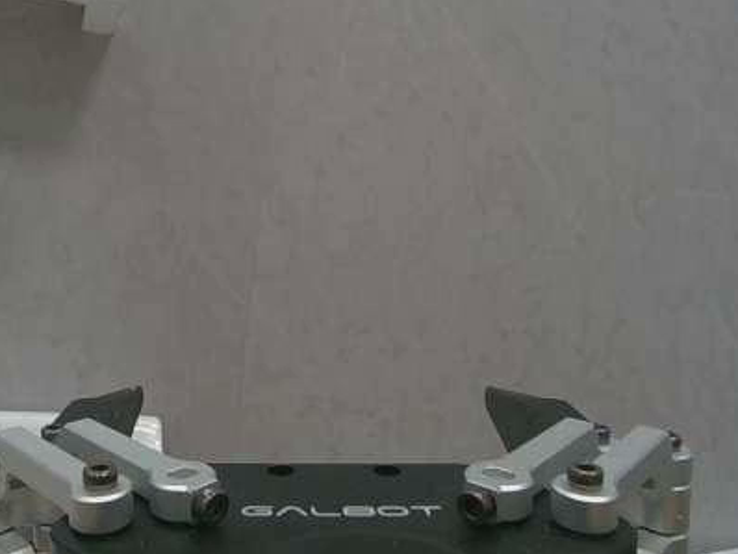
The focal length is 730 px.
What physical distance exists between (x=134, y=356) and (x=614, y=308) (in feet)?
1.859

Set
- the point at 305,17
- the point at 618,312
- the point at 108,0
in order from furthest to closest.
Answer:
the point at 618,312, the point at 305,17, the point at 108,0

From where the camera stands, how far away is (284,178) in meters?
0.731

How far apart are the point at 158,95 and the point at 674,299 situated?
0.669m

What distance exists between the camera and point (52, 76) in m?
0.629

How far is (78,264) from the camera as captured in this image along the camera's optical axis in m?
0.655

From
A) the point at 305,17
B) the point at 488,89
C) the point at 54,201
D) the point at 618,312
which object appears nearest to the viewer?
the point at 54,201

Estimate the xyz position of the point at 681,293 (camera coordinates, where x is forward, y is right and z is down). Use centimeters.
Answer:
(94.9, 38.3, 1.9)

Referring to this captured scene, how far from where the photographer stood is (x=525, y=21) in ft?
2.716

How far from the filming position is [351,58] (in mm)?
748

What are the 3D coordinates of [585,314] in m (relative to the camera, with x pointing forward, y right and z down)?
(0.893, 0.251, 0.043)

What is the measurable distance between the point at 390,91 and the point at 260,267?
23.4 centimetres

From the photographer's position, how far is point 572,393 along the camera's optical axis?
89.6 cm

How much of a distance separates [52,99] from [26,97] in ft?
0.075

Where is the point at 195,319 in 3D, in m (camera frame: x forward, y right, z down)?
(0.709, -0.174, 0.043)

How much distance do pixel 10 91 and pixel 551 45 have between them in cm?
59.0

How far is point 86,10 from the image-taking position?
1.898 ft

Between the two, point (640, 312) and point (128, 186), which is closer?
point (128, 186)

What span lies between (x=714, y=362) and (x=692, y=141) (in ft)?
0.924

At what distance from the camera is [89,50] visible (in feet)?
2.100

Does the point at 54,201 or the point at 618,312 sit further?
the point at 618,312

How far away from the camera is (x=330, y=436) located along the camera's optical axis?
78.0cm

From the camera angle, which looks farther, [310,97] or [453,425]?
[453,425]
